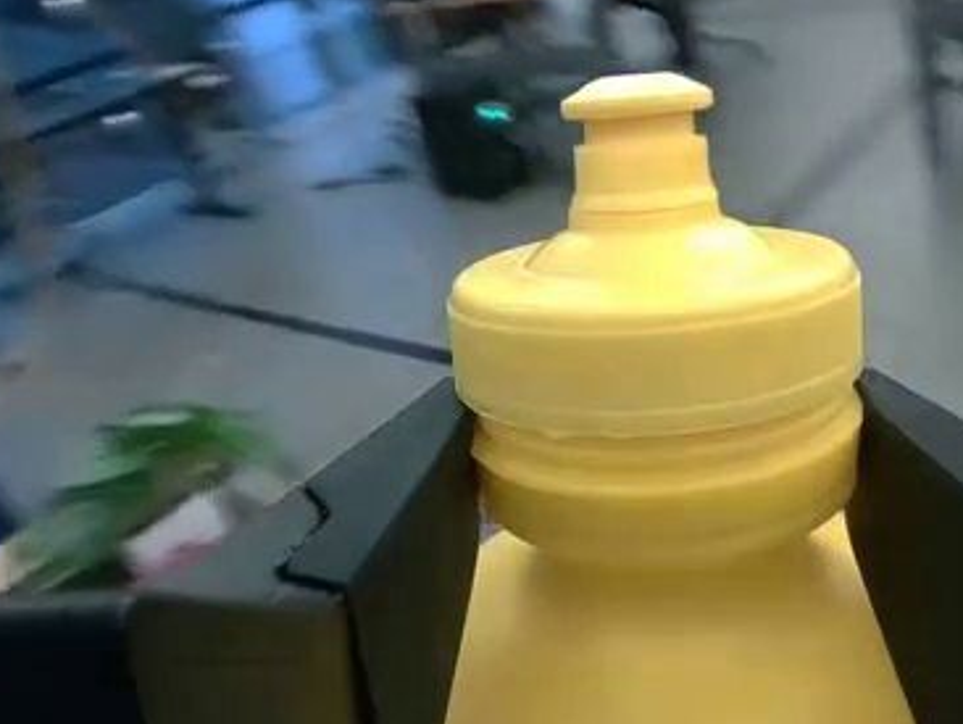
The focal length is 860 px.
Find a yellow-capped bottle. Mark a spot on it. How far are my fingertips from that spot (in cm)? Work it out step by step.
Where the fingertips would meet: pixel (677, 420), depth ~ 10.9 cm
Yellow-capped bottle: pixel (672, 635), depth ~ 8.4 cm
Forward = object depth - fingertip depth = 8.4 - 10.9 = -2.5 cm
Right of the fingertips ~ -0.3 cm
Down from the fingertips ~ 1.7 cm
Total distance = sqrt(forward**2 + right**2 + down**2) = sqrt((-2.5)**2 + (-0.3)**2 + 1.7**2) = 3.0 cm
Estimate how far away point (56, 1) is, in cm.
408.5
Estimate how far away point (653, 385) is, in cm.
7.6
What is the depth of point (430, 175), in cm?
410.9
